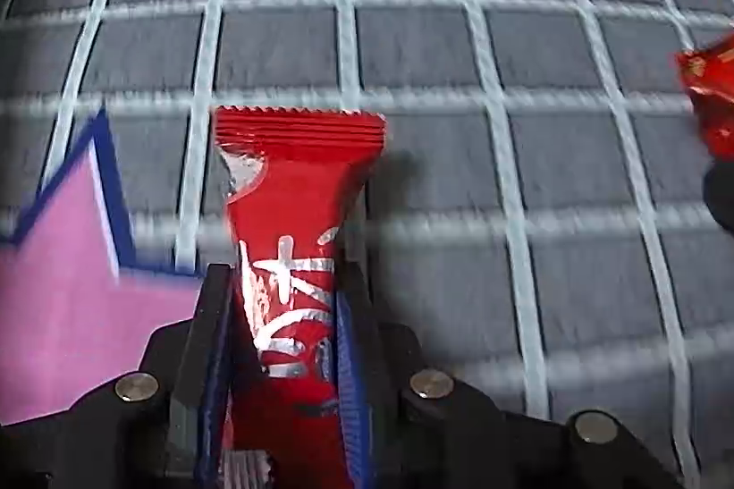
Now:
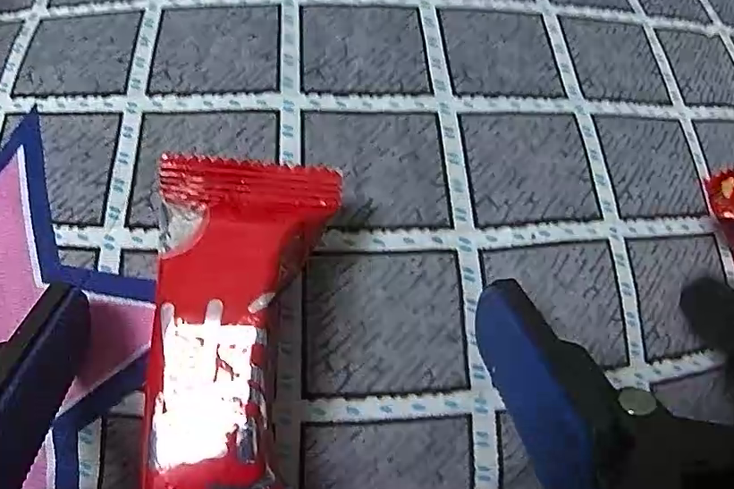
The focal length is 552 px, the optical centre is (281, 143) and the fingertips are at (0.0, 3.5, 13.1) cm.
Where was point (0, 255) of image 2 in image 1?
[76, 247]
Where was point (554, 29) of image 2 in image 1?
[592, 27]
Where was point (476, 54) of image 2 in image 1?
[521, 51]
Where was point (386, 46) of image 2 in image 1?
[437, 44]
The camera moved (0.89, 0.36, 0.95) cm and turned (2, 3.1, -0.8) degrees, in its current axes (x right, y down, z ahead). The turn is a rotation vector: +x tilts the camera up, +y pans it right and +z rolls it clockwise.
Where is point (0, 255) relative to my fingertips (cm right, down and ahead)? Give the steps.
In image 1: (76, 247)
Lens distortion: too large to triangulate
Depth by eye ≈ 12.3 cm
Right of the camera ≈ -7.0 cm
Down from the camera ≈ 2.8 cm
Offset = (right, down, depth) − fingertips = (-7.0, 2.8, 12.3) − (0.0, 3.5, 13.1) = (-7.0, -0.7, -0.8) cm
Would closing now pinch that exact spot? no
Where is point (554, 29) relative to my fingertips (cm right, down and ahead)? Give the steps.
In image 1: (592, 27)
Lens distortion: too large to triangulate
Depth by eye ≈ 16.1 cm
Right of the camera ≈ 8.9 cm
Down from the camera ≈ -3.7 cm
Offset = (right, down, depth) − fingertips = (8.9, -3.7, 16.1) − (0.0, 3.5, 13.1) = (8.9, -7.2, 3.0) cm
Would closing now pinch that exact spot? no
